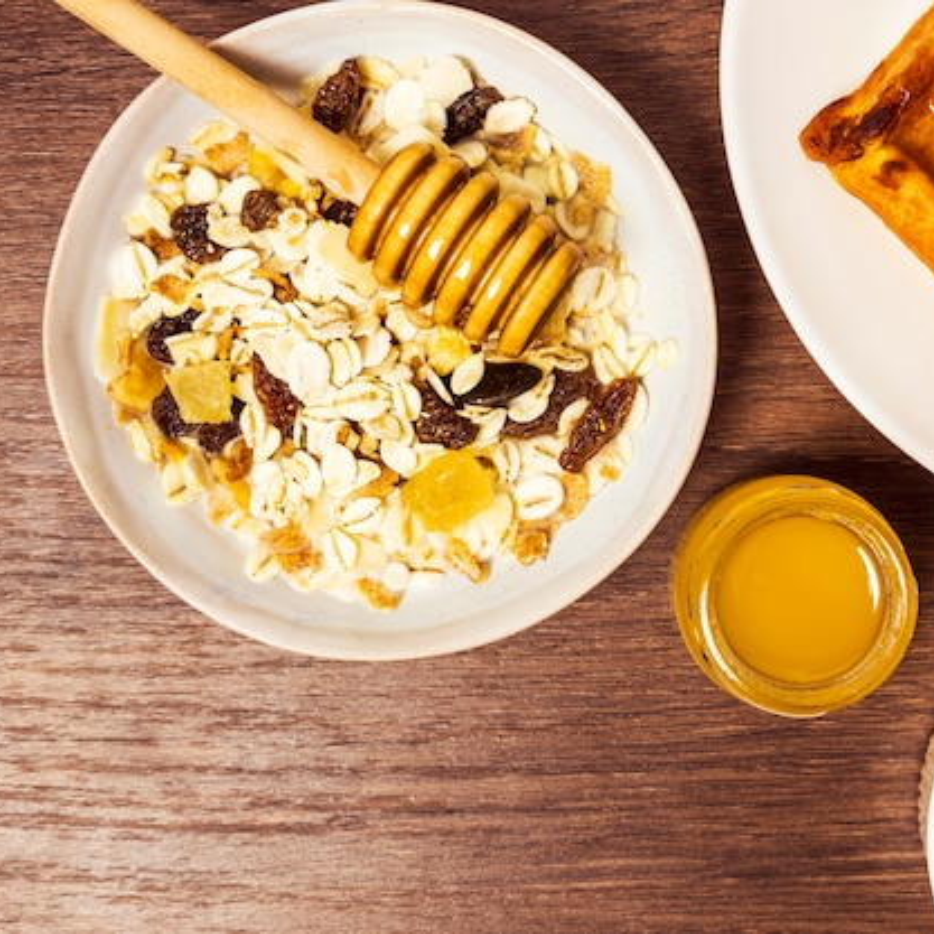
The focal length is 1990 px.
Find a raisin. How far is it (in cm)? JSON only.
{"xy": [556, 402], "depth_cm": 38.6}
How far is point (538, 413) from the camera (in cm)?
38.6
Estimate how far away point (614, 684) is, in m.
0.40
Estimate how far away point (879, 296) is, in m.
0.37
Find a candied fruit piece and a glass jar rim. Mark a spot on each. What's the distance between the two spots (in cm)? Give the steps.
Candied fruit piece: at (449, 491), depth ≈ 38.7 cm
Glass jar rim: at (755, 514), depth ≈ 38.2 cm
Difference in the image plane ≈ 5.9 cm
Depth difference = 38.7 - 38.2 = 0.5 cm
Total distance = √(difference in the image plane² + depth difference²) = √(5.9² + 0.5²) = 5.9 cm
